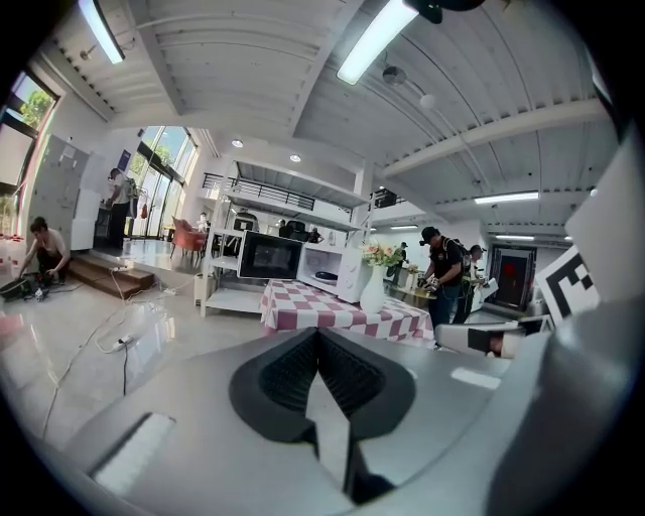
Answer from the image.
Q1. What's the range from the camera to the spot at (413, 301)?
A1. around 1.73m

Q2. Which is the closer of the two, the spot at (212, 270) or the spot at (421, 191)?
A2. the spot at (212, 270)

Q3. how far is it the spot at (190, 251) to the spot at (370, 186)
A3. around 4.07m

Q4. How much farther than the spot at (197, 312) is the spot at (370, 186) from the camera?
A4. around 1.17m

